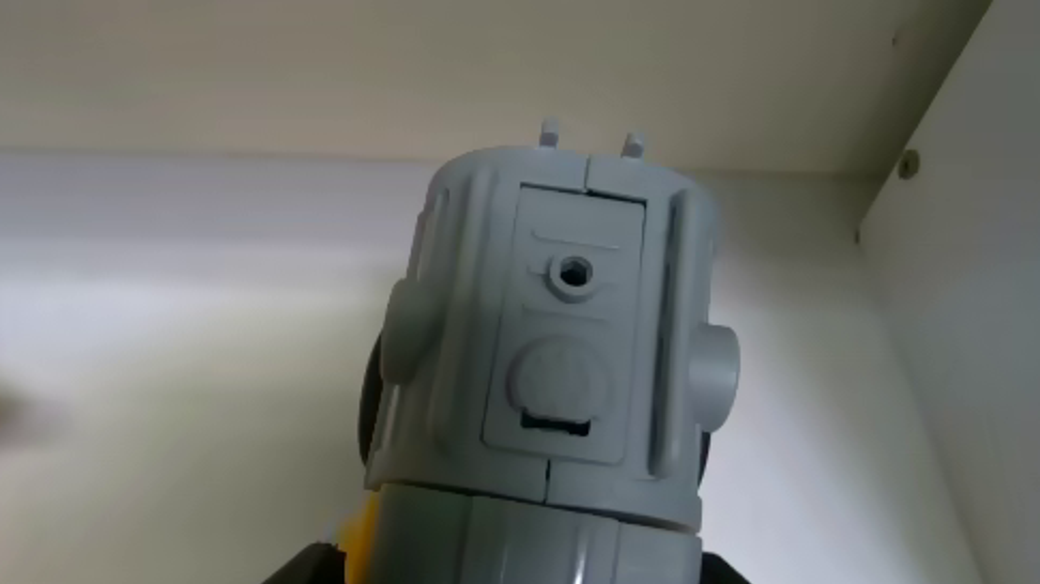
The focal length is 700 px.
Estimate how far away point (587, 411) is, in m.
0.08
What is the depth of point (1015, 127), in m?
0.16
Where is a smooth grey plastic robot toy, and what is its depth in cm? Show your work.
Pixel: (559, 360)
Edge pixels: (380, 413), (698, 470)
Span in pixels = √((698 - 380)² + (470 - 413)²) = 323 px
True span ≈ 4.2 cm
Depth = focal length · true span / span in pixels = 700 · 4.2 / 323 = 9.1 cm
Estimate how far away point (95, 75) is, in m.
0.22
